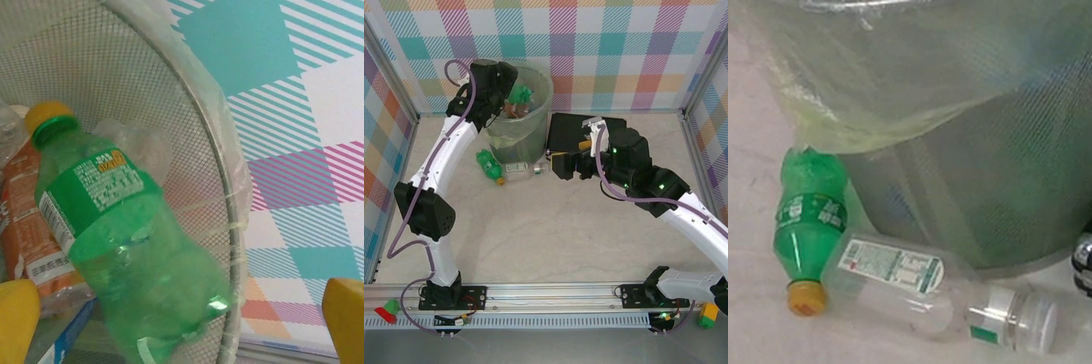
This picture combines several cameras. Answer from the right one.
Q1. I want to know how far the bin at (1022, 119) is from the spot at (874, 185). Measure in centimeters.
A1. 12.6cm

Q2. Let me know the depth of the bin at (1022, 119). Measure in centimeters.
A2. 36.9cm

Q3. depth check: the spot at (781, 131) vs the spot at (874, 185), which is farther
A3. the spot at (781, 131)

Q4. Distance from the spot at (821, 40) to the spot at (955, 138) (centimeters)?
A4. 10.4cm

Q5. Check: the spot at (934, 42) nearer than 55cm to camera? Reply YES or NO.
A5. YES

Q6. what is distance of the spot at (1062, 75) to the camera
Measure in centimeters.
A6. 35.4cm

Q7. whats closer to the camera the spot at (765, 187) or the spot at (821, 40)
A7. the spot at (821, 40)

